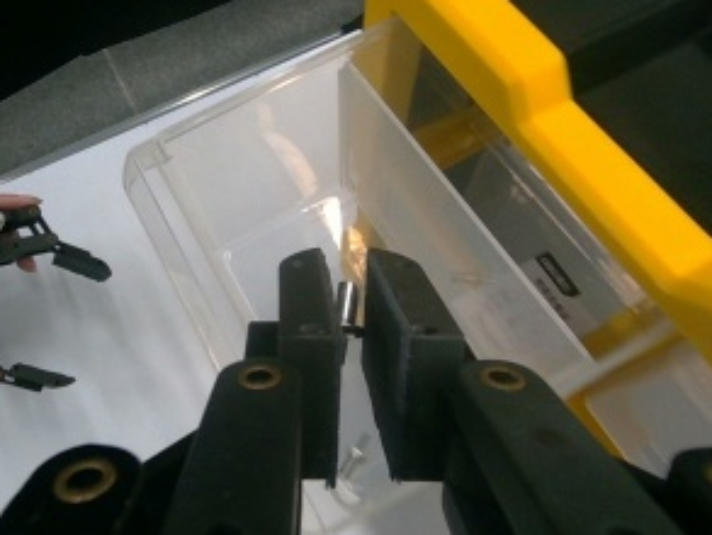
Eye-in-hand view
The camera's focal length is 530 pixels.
Query: Give me the direct distance from the surface at x=74, y=8 to the surface at x=667, y=54. I need it in cm. A rough figure will do.
Result: About 131cm
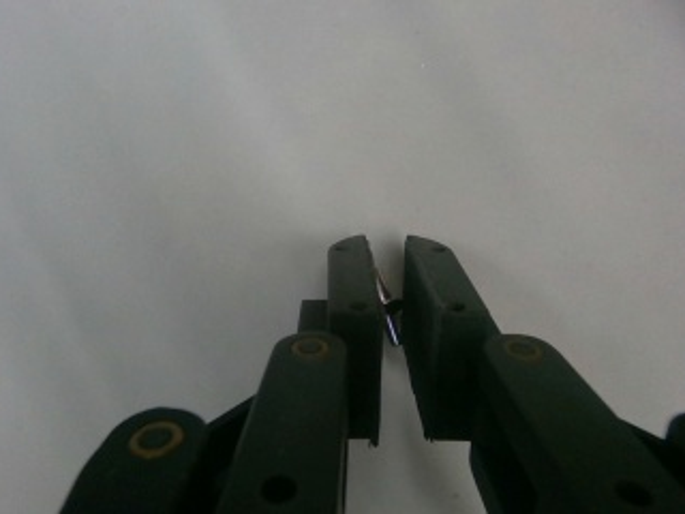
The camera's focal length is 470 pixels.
Query: Give me the direct distance from the surface at x=48, y=123 to the surface at x=446, y=429. I need it in cm. A rough figure will do.
Result: About 12cm
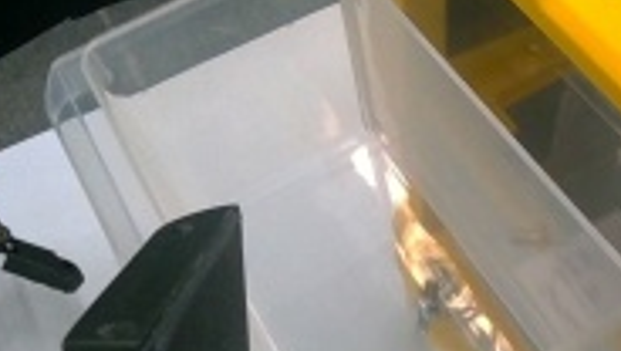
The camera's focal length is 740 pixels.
Query: Give me the direct distance from the surface at x=413, y=96 to the surface at x=359, y=52. I need it in cm. A rough figure will do.
Result: About 3cm
